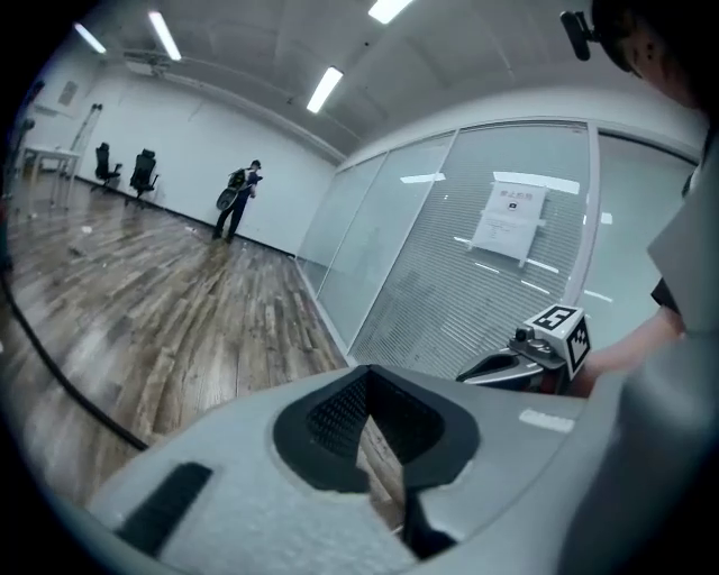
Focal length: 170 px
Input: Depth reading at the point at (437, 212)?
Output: 3.7 feet
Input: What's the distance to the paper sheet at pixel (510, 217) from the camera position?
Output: 2.4 feet
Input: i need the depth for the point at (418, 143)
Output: 5.0 feet
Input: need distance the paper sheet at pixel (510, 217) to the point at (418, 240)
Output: 2.1 feet
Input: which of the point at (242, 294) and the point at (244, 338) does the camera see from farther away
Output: The point at (242, 294)
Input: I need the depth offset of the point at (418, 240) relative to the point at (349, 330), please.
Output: -1.2 feet
